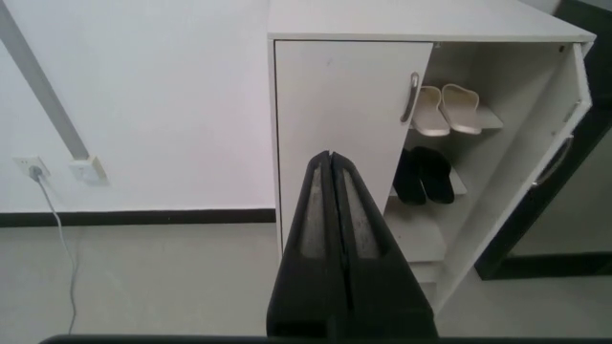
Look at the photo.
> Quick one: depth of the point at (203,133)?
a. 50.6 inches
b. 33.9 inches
b
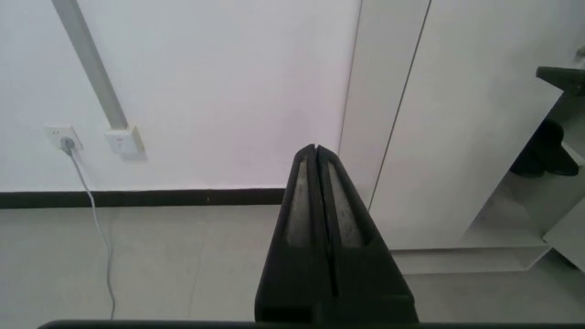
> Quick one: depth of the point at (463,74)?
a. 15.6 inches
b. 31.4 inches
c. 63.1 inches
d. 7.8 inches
a
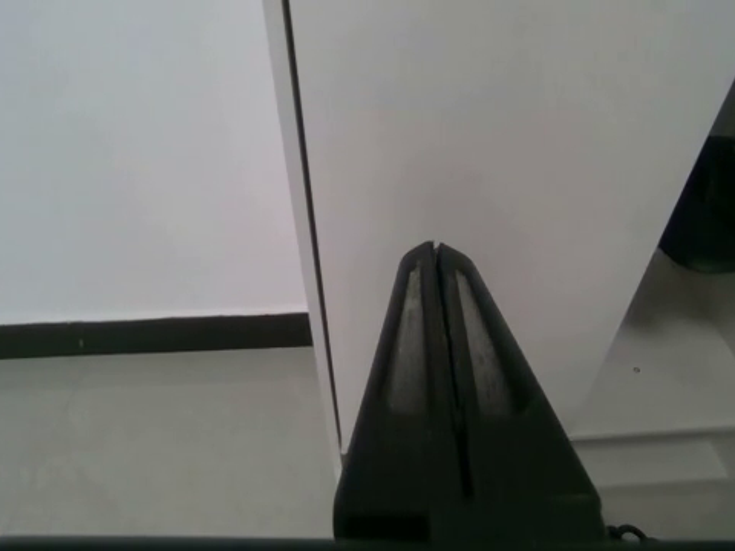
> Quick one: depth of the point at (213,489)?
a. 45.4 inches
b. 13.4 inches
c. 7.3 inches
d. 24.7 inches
d
